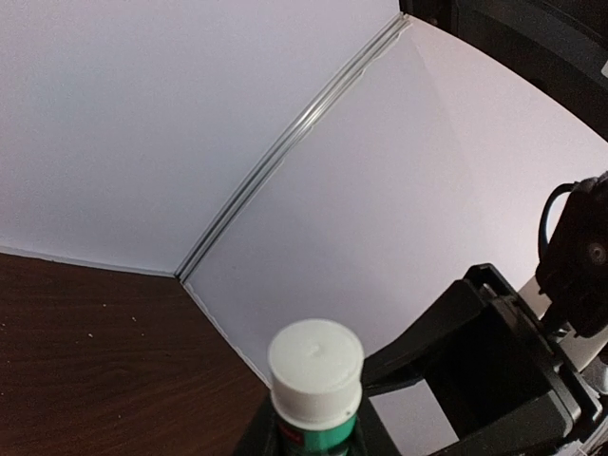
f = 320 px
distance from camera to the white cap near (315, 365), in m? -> 0.056 metres.
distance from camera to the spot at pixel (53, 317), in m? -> 0.340 metres.
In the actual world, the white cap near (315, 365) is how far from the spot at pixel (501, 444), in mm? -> 85 millimetres.
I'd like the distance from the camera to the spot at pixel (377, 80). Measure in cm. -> 74.8 centimetres.
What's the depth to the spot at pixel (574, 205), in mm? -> 81 millimetres.
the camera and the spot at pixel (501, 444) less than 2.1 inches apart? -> No.
